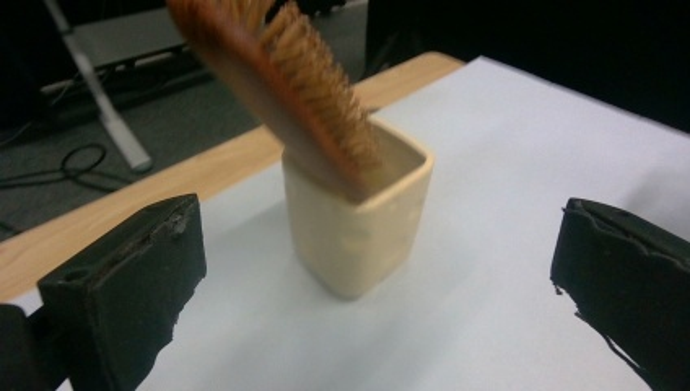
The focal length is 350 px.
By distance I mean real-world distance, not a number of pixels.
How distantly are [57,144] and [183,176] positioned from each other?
1.381 meters

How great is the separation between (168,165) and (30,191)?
0.454 metres

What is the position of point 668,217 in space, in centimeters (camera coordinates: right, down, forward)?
(32.7, 2.3, 35.2)

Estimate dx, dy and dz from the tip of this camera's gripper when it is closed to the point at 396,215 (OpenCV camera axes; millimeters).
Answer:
(23, 7, 115)

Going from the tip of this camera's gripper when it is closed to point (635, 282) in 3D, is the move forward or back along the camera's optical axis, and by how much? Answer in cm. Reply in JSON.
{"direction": "back", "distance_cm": 4.5}

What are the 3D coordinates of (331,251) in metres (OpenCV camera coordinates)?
(-0.008, 0.039, 0.241)

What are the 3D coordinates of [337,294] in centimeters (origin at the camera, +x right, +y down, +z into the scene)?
(-0.4, 7.9, 28.2)

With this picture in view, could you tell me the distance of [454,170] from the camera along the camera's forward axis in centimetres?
39.4

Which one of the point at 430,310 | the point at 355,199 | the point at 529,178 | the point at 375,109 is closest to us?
the point at 355,199

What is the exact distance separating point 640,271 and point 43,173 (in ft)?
5.470

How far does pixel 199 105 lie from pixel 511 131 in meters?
1.459

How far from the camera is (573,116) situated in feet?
1.573

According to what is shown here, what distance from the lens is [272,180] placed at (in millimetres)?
376

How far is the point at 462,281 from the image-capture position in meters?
0.294

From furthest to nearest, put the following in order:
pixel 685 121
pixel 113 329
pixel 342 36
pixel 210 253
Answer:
pixel 342 36 > pixel 685 121 > pixel 210 253 > pixel 113 329

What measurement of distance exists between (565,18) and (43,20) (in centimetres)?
168.8

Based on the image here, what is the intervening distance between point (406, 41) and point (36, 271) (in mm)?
1466

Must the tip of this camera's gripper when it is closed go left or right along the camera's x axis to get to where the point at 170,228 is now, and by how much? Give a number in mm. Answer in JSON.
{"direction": "left", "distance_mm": 48}

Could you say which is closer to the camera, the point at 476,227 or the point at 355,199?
the point at 355,199

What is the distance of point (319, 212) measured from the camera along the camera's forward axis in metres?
0.222

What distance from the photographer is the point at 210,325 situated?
10.30 inches

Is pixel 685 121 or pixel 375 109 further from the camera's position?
pixel 685 121

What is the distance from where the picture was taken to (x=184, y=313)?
26.7cm

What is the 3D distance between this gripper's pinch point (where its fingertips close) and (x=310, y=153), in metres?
0.065

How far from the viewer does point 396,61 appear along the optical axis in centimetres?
153.3

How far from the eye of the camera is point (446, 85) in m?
0.531

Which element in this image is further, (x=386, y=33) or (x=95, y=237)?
(x=386, y=33)
